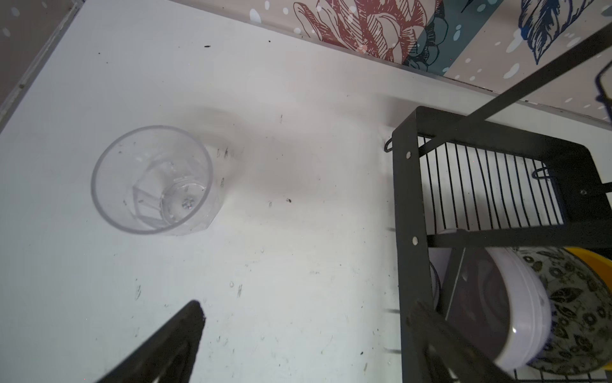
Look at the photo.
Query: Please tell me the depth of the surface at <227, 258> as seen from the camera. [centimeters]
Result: 24 centimeters
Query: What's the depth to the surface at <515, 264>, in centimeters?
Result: 17 centimeters
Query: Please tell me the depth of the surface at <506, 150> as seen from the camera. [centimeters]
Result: 33 centimeters
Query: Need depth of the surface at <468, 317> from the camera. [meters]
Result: 0.22 meters
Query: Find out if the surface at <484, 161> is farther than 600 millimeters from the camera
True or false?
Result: false
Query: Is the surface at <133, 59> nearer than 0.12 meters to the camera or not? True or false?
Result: false
